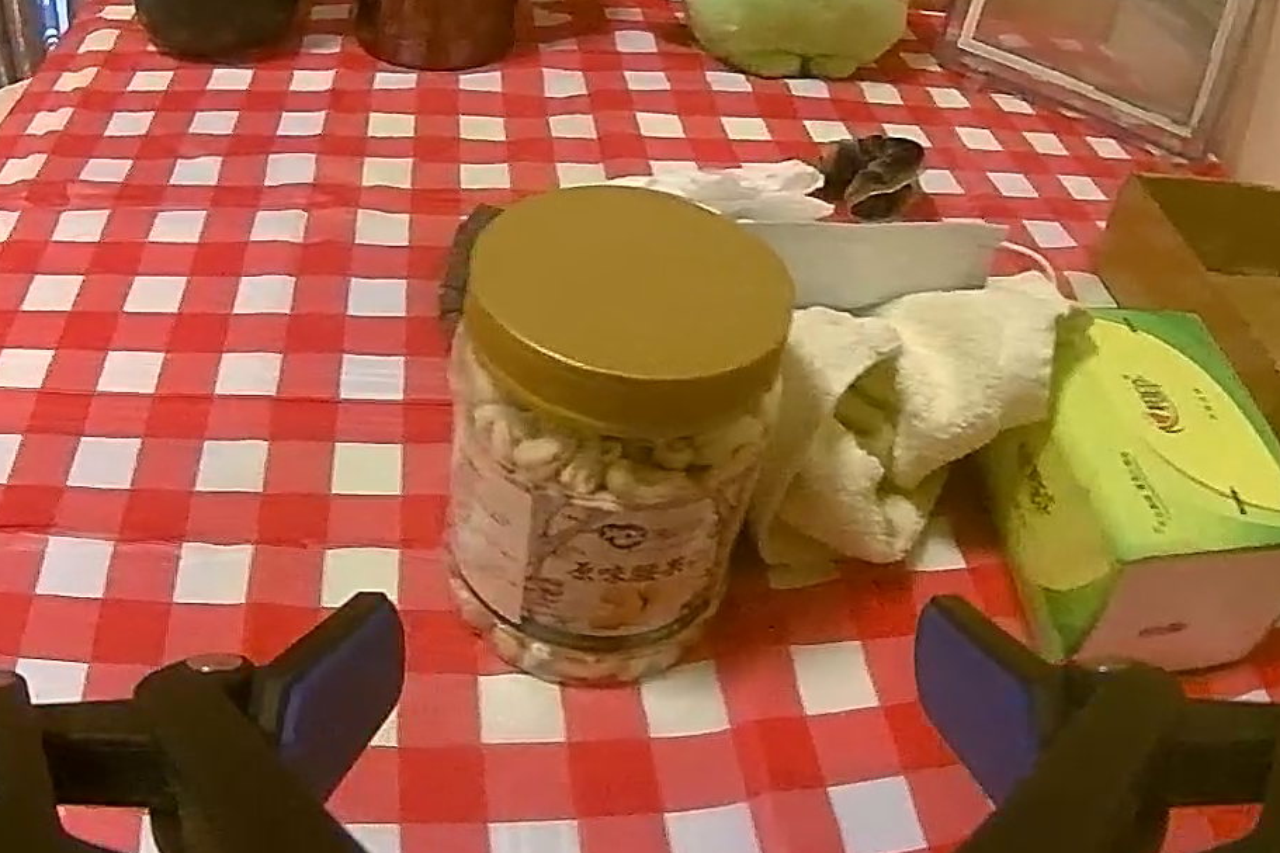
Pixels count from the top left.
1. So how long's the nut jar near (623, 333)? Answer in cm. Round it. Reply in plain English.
It measures roughly 16 centimeters.
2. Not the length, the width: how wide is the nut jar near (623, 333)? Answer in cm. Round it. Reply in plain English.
It's about 9 centimeters across.
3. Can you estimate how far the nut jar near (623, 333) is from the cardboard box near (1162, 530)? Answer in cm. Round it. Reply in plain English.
It comes to 19 centimeters.
